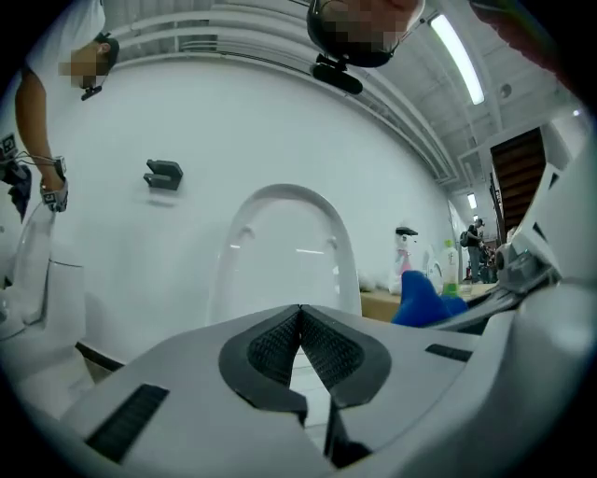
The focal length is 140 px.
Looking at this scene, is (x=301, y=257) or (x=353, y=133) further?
(x=353, y=133)

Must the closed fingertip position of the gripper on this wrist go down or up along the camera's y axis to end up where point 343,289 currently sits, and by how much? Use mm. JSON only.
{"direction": "down", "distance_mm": 108}

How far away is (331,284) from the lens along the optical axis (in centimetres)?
41.1

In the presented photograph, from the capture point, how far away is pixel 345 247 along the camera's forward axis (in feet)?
1.429

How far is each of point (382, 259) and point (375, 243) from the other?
0.503ft

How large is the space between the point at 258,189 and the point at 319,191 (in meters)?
0.559

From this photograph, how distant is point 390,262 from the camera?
1.068 m

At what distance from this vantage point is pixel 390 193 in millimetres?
1250

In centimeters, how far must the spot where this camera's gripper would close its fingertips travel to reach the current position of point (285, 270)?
28.3

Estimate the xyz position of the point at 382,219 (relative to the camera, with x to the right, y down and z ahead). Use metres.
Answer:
(0.738, -0.147, 1.114)

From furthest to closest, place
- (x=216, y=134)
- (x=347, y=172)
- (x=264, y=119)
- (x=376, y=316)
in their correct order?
(x=347, y=172) → (x=264, y=119) → (x=216, y=134) → (x=376, y=316)

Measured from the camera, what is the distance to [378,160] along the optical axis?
4.221 feet

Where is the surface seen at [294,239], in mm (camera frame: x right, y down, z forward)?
(-11, 8, 425)

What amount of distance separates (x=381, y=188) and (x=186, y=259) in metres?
1.578

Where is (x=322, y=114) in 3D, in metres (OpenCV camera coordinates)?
(0.231, -1.169, 1.084)

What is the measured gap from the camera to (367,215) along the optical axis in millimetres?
1034

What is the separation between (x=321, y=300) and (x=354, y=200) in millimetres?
852

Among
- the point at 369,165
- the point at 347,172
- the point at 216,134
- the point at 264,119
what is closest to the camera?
the point at 216,134

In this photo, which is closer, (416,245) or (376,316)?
(376,316)

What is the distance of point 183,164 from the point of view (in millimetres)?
578

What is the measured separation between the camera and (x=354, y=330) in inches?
2.68

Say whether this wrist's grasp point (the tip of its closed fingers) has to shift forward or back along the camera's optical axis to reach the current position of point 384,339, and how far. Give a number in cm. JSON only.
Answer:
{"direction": "back", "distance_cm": 5.5}

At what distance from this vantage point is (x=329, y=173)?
951 mm

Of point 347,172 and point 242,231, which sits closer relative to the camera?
point 242,231

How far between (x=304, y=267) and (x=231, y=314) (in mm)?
232

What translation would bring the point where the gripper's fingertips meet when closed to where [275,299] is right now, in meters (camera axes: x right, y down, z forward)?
(-0.067, 0.112, 0.241)

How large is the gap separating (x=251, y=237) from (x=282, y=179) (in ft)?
1.727
